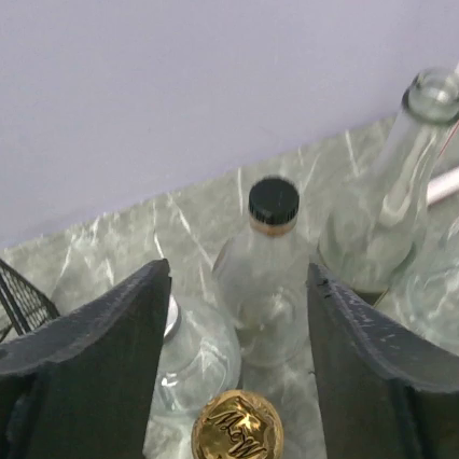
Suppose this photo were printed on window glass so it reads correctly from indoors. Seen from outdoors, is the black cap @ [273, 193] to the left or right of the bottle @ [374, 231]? Right
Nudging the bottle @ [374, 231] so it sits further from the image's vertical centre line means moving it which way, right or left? Right
